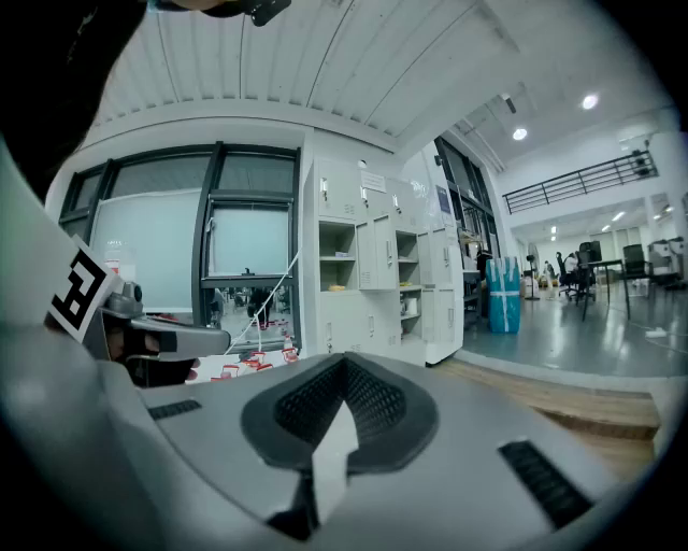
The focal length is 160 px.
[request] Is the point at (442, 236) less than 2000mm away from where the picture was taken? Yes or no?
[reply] Yes
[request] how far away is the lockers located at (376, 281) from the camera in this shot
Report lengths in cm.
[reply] 86.8cm from the camera.
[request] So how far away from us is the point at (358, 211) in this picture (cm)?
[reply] 98.3cm from the camera.
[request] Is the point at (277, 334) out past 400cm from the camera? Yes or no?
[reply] No
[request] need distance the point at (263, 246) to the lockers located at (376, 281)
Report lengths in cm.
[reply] The distance is about 109.0cm.
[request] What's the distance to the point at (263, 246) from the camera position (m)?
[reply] Around 1.389m.
